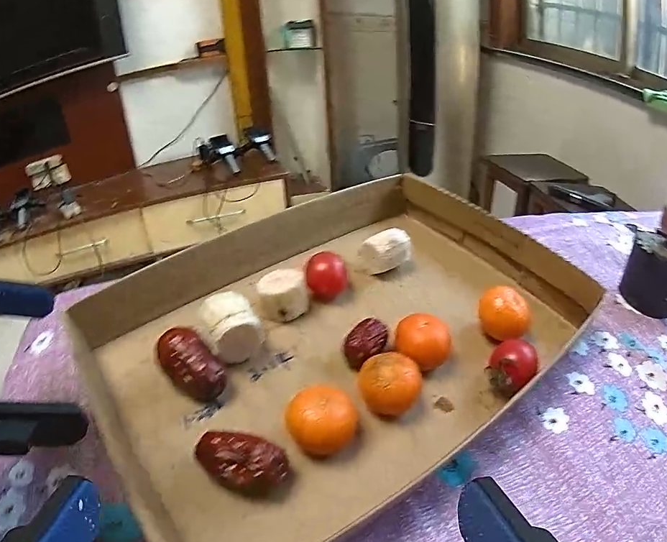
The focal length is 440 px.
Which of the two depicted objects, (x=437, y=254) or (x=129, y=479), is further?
(x=437, y=254)

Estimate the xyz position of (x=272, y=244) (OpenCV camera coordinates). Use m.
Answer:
(-0.045, -0.020, 0.329)

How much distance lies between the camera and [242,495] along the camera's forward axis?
18.0 centimetres

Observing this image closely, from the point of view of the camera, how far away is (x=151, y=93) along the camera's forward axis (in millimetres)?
1801

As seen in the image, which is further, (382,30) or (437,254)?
(382,30)

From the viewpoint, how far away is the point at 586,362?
26.2cm

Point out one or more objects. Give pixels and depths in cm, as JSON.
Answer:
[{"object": "shallow cardboard tray", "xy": [121, 390], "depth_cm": 23.1}]

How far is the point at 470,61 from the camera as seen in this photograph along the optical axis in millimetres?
1686

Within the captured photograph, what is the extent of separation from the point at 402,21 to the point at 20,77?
5.280 feet

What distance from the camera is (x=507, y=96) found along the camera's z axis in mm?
1799

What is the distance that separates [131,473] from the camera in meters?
0.156

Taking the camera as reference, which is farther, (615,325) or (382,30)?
(382,30)

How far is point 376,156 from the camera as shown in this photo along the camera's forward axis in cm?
224.6

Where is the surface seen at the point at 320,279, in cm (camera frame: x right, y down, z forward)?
(-0.8, 0.6, 28.5)

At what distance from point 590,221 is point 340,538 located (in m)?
0.433

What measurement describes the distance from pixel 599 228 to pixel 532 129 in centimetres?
151.7

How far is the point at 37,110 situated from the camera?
1.588 m

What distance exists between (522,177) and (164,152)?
156.9 centimetres
